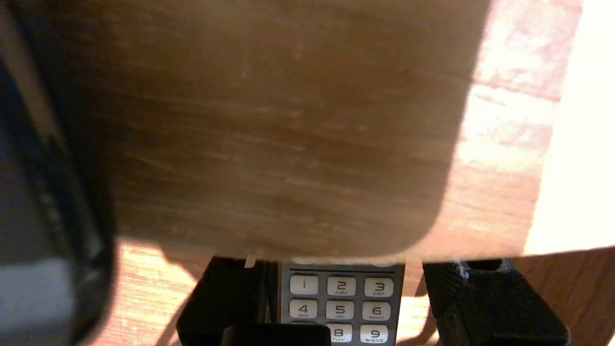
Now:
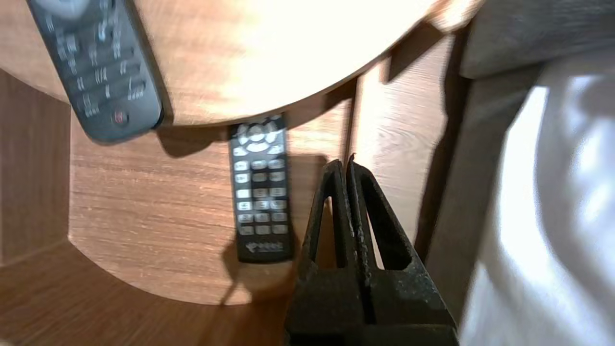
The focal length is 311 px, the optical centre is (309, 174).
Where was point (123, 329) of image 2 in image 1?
out of view
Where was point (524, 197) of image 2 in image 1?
out of view
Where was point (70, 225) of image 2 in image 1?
out of view
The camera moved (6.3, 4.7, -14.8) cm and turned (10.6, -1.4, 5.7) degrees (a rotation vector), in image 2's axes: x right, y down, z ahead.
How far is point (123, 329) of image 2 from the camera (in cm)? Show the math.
Match in image 1: out of view, so can't triangulate
Depth: about 24.0 cm
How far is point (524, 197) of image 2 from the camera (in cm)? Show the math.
Match in image 1: out of view, so can't triangulate
Depth: about 43.3 cm
